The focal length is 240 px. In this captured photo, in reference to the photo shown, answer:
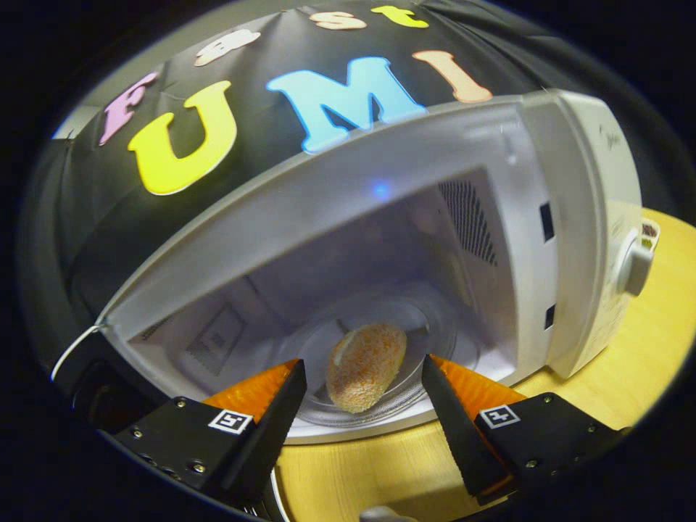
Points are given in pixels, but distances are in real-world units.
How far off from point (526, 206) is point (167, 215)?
619mm

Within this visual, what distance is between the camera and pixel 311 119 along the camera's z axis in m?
0.422

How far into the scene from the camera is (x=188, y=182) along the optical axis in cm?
41.3

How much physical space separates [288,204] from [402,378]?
0.176 m

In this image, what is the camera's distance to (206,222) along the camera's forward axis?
7.8 centimetres

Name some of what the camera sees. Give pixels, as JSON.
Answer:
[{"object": "knob", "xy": [631, 264]}, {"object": "wooden table", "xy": [657, 341]}, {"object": "white microwave", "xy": [577, 217]}]

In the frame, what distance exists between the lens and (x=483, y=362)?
5.87 inches

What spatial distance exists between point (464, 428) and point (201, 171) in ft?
1.950

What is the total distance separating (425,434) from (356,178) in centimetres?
22.3

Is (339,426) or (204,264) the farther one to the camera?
(339,426)

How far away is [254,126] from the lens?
41.7 centimetres

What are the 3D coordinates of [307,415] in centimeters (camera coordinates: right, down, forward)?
(-4.0, 16.1, 16.7)

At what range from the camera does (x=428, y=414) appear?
0.445 feet

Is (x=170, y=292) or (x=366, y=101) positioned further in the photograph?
(x=366, y=101)

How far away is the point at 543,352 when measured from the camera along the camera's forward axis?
11.8 cm

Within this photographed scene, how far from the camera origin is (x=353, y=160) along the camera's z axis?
0.073 metres

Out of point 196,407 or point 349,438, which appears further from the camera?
point 349,438

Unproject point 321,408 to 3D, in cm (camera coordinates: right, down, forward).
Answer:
(-2.6, 15.1, 17.0)
